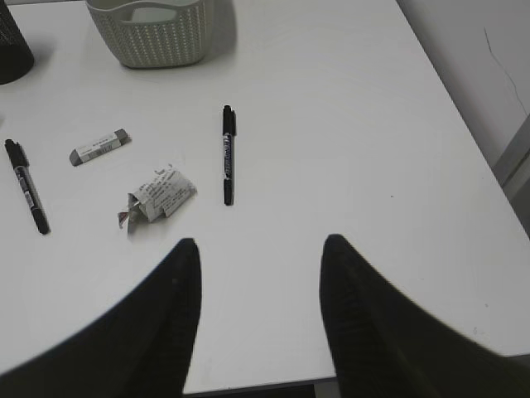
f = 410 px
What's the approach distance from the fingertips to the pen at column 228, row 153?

31.1 cm

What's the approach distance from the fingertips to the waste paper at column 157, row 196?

23.7 cm

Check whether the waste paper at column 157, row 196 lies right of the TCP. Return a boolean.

false

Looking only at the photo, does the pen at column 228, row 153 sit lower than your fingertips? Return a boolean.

false

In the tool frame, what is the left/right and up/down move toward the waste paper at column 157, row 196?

left: 9.2 cm; down: 9.1 cm

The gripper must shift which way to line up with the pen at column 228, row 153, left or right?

left

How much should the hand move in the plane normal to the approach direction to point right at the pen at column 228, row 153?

left: 3.1 cm; down: 7.7 cm

